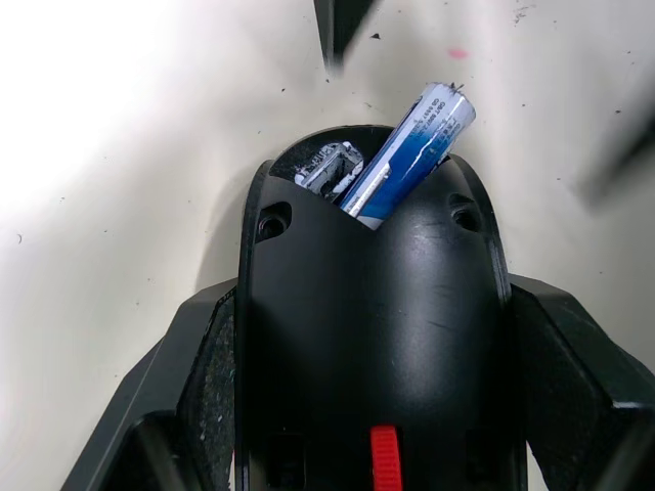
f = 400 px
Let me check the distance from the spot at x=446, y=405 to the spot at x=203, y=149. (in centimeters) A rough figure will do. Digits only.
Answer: 10
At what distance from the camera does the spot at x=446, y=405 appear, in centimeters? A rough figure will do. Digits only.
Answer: 7
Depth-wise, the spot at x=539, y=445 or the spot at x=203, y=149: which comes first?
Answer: spot at x=539, y=445
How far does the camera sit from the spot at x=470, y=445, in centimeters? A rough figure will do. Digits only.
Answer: 7
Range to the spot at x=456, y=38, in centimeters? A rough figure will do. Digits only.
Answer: 15
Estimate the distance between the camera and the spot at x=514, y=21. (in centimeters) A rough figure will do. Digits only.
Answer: 16
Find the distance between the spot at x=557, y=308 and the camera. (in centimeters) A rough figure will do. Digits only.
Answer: 7
